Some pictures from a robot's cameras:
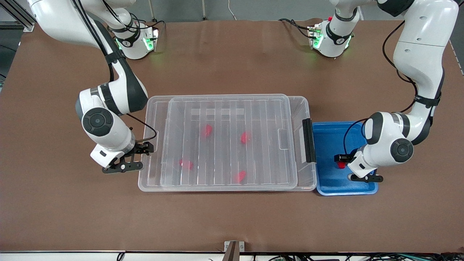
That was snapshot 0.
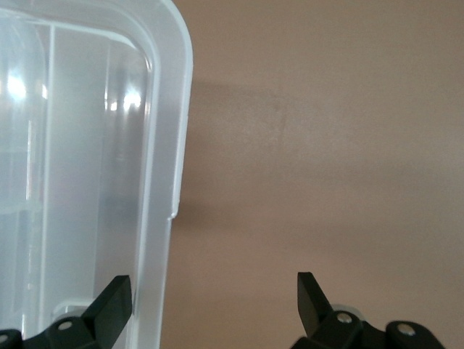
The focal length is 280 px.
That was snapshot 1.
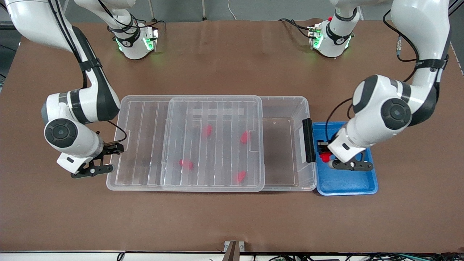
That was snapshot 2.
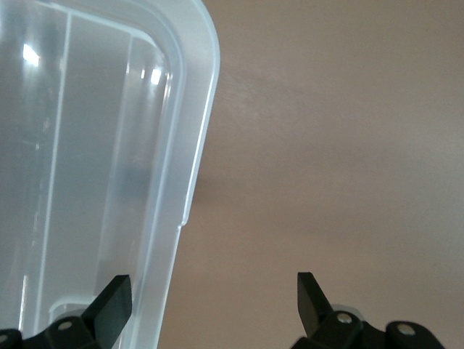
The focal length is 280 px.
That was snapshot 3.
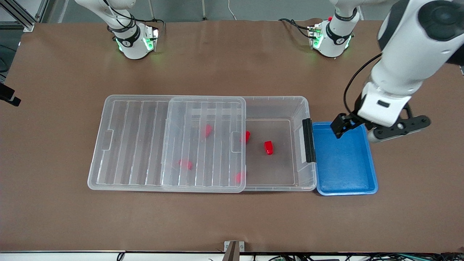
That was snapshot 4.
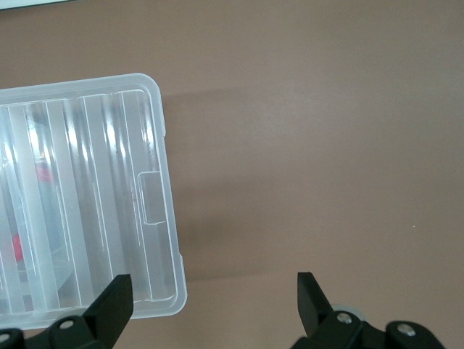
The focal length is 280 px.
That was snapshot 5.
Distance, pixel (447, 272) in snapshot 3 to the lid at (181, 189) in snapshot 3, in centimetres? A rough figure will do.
46 cm
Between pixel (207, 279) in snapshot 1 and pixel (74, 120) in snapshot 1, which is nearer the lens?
Pixel (74, 120) in snapshot 1
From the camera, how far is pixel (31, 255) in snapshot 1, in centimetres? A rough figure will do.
22 cm
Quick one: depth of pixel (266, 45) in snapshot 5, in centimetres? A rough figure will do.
59 cm
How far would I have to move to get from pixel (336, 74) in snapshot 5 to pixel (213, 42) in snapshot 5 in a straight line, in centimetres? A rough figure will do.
27 cm
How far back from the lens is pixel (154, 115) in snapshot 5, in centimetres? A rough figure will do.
43 cm
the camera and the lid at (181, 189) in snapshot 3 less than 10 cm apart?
No
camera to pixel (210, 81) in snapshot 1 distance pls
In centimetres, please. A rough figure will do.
30 cm
